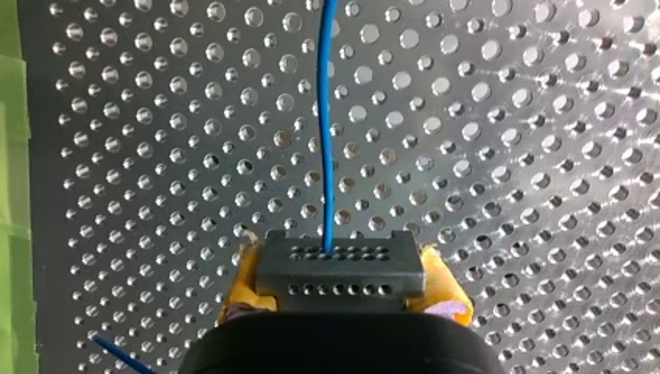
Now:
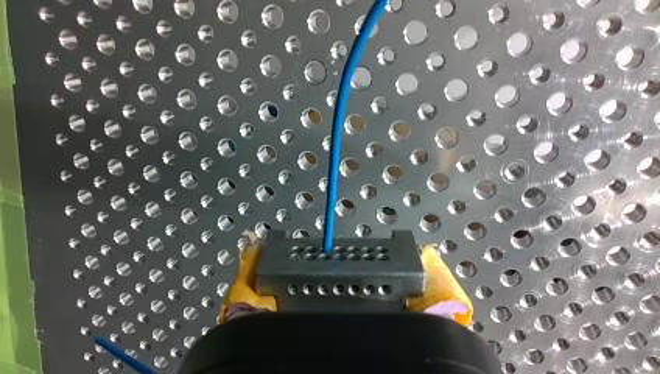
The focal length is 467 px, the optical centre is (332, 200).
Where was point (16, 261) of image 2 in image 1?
[21, 284]
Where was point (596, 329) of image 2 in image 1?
[498, 335]
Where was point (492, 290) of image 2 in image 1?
hidden
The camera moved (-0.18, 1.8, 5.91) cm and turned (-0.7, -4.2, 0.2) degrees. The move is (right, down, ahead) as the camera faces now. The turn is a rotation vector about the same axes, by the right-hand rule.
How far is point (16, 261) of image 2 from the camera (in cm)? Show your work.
Same point in image 1: (21, 284)
Lens distortion: small
With the camera's turn undone = (21, 284) rotated by (0.7, 4.2, -0.2) degrees = (69, 276)
Disparity in x = 69 - 16 = 53 px
Pixels from centre = 69 - 332 = -263 px
Depth = (focal length · move right - pixels from centre · move ahead) / disparity = (467 · (-0.18) - (-263) · 5.91) / 53 = (-84.06 - (-1554.33)) / 53 = 1470.27 / 53 = 27.7 cm
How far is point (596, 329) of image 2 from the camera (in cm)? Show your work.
Same point in image 1: (498, 335)
Lens distortion: small
With the camera's turn undone = (498, 335) rotated by (0.7, 4.2, -0.2) degrees = (537, 332)
Disparity in x = 537 - 596 = -59 px
Pixels from centre = 537 - 332 = 205 px
Depth = (focal length · move right - pixels from centre · move ahead) / disparity = (467 · (-0.18) - 205 · 5.91) / (-59) = (-84.06 - 1211.55) / (-59) = -1295.61 / (-59) = 22.0 cm
